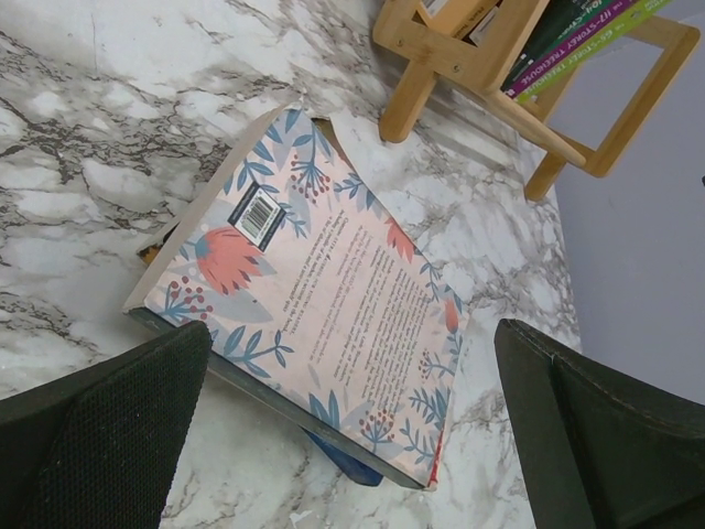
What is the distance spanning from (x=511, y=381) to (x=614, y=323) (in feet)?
2.448

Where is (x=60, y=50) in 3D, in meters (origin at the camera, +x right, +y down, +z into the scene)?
(-0.144, -0.105, 0.242)

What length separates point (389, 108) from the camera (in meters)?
0.428

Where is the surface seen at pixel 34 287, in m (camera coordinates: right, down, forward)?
(-0.139, 0.010, 0.214)

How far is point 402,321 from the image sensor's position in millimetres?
293

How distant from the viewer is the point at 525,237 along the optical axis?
66.3 cm

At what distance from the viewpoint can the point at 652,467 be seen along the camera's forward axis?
6.6 cm

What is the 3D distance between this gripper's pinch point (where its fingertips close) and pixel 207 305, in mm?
81

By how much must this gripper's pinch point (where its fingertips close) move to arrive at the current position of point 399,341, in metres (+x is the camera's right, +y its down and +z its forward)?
(0.029, 0.026, 0.138)

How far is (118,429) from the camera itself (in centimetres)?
9.6

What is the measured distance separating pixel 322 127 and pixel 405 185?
0.158m

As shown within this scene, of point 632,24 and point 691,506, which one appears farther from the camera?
point 632,24

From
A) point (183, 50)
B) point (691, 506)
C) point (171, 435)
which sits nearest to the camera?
point (691, 506)

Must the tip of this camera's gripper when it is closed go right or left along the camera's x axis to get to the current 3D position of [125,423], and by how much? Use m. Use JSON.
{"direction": "left", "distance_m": 0.046}

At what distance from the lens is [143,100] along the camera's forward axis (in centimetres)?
27.0

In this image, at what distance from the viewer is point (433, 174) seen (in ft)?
1.641

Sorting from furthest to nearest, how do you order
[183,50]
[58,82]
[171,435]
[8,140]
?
[183,50]
[58,82]
[8,140]
[171,435]

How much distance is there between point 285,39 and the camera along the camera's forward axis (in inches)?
14.50

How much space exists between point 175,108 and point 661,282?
0.746m

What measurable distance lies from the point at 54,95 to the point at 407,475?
0.269 metres

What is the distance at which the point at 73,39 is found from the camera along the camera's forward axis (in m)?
0.248

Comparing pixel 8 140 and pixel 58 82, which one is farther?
pixel 58 82

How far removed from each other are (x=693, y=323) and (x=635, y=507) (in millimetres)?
781

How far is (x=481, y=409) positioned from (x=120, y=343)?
0.363m

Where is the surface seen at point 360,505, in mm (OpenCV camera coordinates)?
(6, 168, 330)

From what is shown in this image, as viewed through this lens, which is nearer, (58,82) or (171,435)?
(171,435)

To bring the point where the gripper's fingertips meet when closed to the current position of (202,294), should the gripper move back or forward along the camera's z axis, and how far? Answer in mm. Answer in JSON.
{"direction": "forward", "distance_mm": 53}
